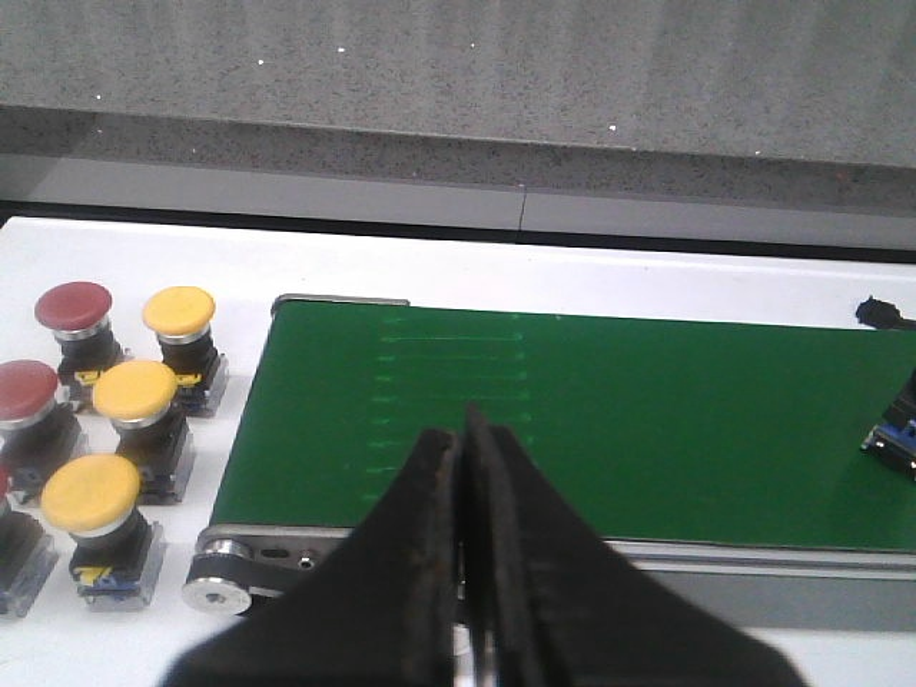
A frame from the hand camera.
If you crop this photo from the bottom edge upward, is the yellow button at (93, 490) the last of the two to be cut away, compared with the red button at (75, 307)? -> no
On a centred gripper, which side is a bumper pad against the red button at (75, 307) least needed, left or right? -> right
Is the yellow button at (93, 490) lost if only the left half of the frame is kept? -> no
